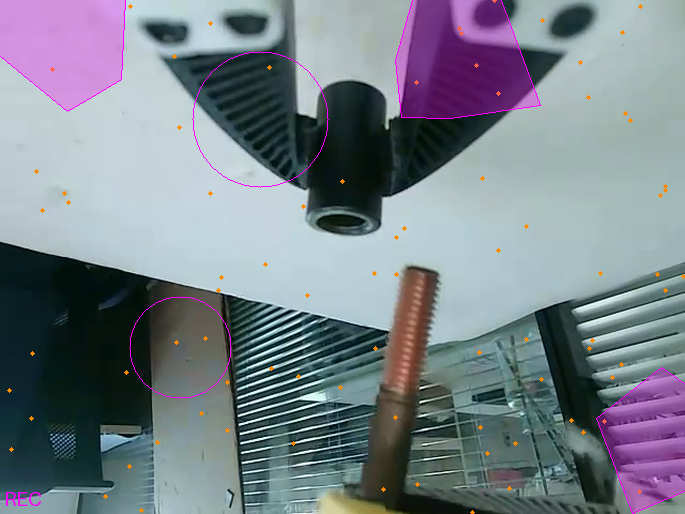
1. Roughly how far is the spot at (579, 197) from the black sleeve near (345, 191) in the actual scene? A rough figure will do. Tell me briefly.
Approximately 37 centimetres.
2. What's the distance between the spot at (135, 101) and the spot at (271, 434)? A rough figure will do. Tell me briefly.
They're about 116 centimetres apart.
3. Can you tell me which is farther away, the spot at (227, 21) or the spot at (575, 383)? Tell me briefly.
That's the spot at (575, 383).
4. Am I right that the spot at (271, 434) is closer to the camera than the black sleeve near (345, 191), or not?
no
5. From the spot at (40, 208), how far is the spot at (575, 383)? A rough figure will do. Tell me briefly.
~71 centimetres
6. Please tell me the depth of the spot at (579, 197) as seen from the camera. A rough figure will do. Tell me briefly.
It's about 42 centimetres away.
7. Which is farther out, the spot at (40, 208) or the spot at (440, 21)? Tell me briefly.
The spot at (40, 208) is further.
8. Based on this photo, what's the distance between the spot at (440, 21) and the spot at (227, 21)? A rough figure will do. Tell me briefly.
Looks like 3 centimetres.
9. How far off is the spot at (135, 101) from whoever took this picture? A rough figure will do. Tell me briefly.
29 centimetres from the camera.
